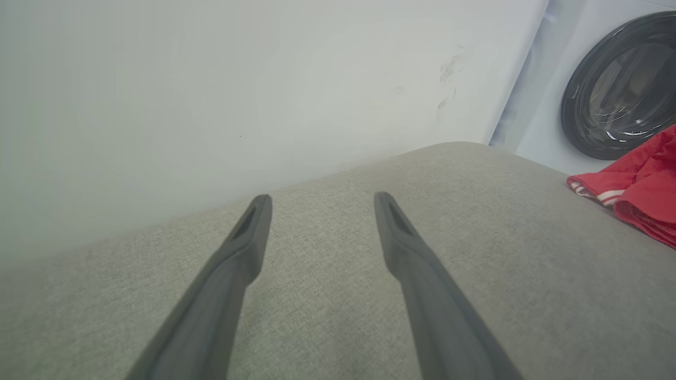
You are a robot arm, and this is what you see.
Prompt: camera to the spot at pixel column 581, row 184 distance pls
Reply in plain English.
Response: Roughly 349 mm from the viewpoint.

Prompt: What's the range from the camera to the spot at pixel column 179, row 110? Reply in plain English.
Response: Roughly 321 mm.

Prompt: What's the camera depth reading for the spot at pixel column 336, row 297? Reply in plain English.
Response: Approximately 169 mm.

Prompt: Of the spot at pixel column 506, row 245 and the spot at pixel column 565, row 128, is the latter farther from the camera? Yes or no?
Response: Yes

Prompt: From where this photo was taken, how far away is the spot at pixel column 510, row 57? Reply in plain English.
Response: Maybe 800 mm.

